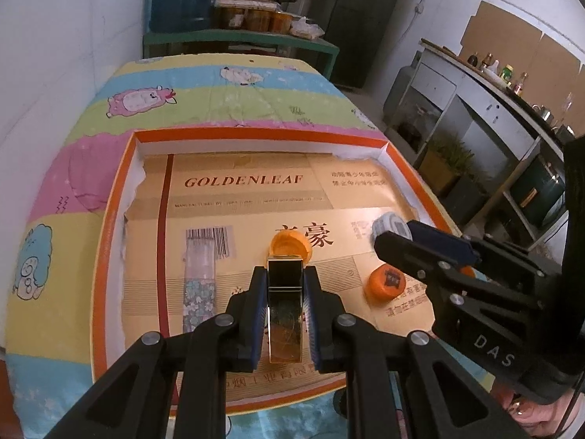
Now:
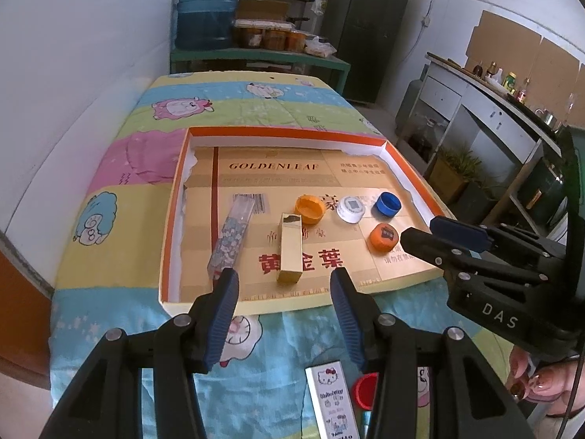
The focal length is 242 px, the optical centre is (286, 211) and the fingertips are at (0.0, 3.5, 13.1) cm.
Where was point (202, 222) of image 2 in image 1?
[145, 273]
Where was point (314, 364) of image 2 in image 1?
out of view
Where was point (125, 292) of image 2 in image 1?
[69, 367]
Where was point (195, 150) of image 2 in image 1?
[145, 159]
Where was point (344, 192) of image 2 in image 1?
[336, 217]
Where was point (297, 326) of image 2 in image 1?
[274, 419]
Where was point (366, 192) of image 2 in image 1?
[364, 214]
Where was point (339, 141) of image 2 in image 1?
[330, 143]
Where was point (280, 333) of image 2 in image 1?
[254, 427]
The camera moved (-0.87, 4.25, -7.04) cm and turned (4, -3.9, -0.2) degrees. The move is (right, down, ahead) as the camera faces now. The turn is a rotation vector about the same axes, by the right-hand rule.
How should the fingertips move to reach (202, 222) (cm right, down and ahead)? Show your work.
In image 1: (145, 273)
Lens distortion: too large to triangulate
Estimated depth: about 21.5 cm
Right of the camera: about -7.8 cm
Down from the camera: about 1.1 cm
Offset = (right, down, depth) - fingertips = (-7.8, 1.1, 21.5) - (0.0, 3.5, 13.1) = (-7.8, -2.4, 8.4) cm
If I closed now, would that point be between the fingertips? no
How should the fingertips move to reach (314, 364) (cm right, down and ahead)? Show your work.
In image 1: out of view, so can't triangulate
Estimated depth: about 14.8 cm
Right of the camera: about 2.0 cm
Down from the camera: about 11.0 cm
Offset = (right, down, depth) - fingertips = (2.0, 11.0, 14.8) - (0.0, 3.5, 13.1) = (2.0, 7.5, 1.7) cm
If I closed now, would that point be between the fingertips? no
